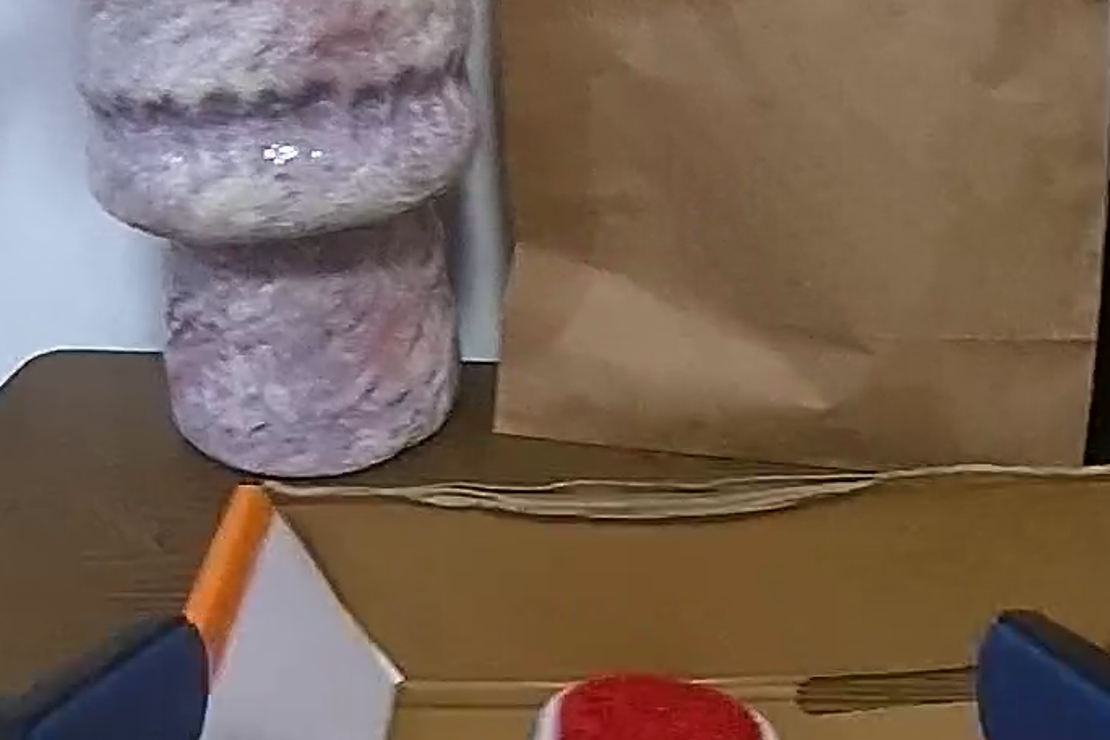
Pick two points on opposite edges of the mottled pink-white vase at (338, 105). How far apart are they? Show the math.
Physical span ≈ 12.5 cm
Opposite edges: (91, 131), (473, 92)
Span in pixels = √((473 - 91)² + (131 - 92)²) = 384 px
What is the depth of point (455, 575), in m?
0.29
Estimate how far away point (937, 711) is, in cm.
30.0
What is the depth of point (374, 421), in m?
0.41
